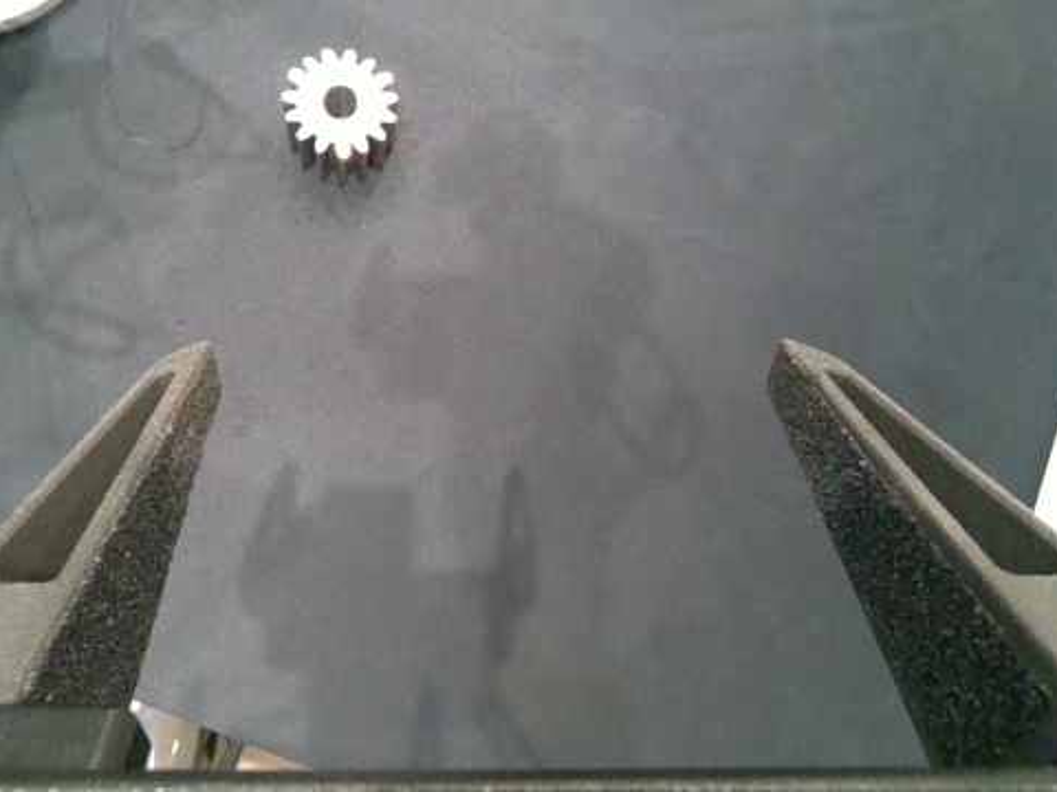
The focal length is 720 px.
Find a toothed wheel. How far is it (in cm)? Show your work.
Pixel: (338, 102)
Edge pixels: (340, 56), (340, 183)
Apparent size = 183 - 56 = 127 px
Physical size ≈ 5.4 cm
Depth = focal length · physical size / apparent size = 720 · 5.4 / 127 = 30.6 cm
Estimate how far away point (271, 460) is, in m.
0.320
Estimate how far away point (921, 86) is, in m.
0.370
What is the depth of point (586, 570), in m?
0.329
